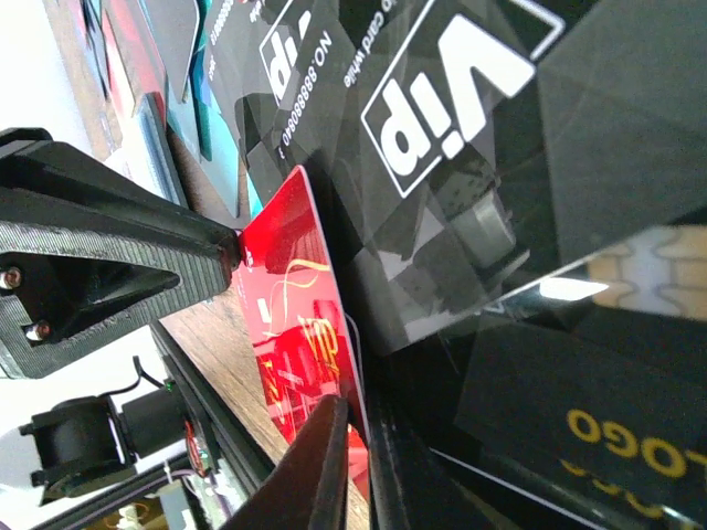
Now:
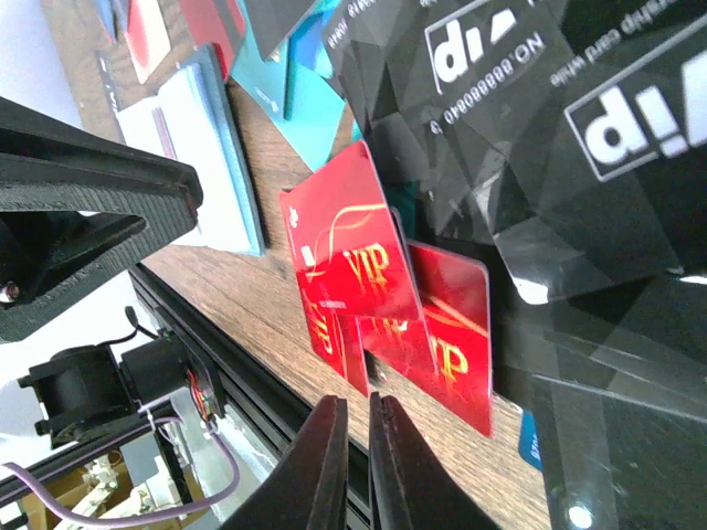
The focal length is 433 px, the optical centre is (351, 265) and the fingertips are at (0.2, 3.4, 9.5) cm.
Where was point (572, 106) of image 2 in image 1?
[366, 110]
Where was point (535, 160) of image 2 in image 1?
[351, 178]
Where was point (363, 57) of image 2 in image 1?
[228, 86]
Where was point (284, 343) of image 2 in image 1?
[245, 395]
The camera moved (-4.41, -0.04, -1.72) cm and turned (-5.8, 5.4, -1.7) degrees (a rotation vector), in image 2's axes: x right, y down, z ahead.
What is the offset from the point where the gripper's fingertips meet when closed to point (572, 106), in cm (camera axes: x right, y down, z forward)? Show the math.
Same point in image 1: (366, 110)
Lens distortion: small
Without the rotation = (366, 110) rotated by (5.8, -5.4, 1.7) degrees = (330, 58)
Disparity in x = 330 - 572 = -242 px
Pixels from centre = 330 - 351 = -21 px
Depth = (focal length * move right - pixels from centre * move ahead) / disparity = (433 * (-4.41) - (-21) * (-1.72)) / (-242) = (-1909.53 - 36.12) / (-242) = -1945.65 / (-242) = 8.0 cm
Right of the camera = (x - centre x) * depth / focal length = (572 - 351) * 8.0 / 433 = 4.1 cm
Down from the camera = (y - centre y) * depth / focal length = (106 - 265) * 8.0 / 433 = -2.9 cm
Offset = (right, down, depth) - fingertips = (4.1, -2.9, 8.0) - (0.2, 3.4, 9.5) = (3.9, -6.3, -1.5) cm
Between the fingers? no
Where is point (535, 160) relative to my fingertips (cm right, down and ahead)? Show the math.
Same point in image 1: (351, 178)
Lens distortion: small
Without the rotation = (351, 178) rotated by (5.8, -5.4, 1.7) degrees = (313, 130)
Disparity in x = 313 - 535 = -222 px
Pixels from centre = 313 - 351 = -38 px
Depth = (focal length * move right - pixels from centre * move ahead) / disparity = (433 * (-4.41) - (-38) * (-1.72)) / (-222) = (-1909.53 - 65.36) / (-222) = -1974.89 / (-222) = 8.9 cm
Right of the camera = (x - centre x) * depth / focal length = (535 - 351) * 8.9 / 433 = 3.8 cm
Down from the camera = (y - centre y) * depth / focal length = (160 - 265) * 8.9 / 433 = -2.2 cm
Offset = (right, down, depth) - fingertips = (3.8, -2.2, 8.9) - (0.2, 3.4, 9.5) = (3.6, -5.6, -0.6) cm
Between the fingers? no
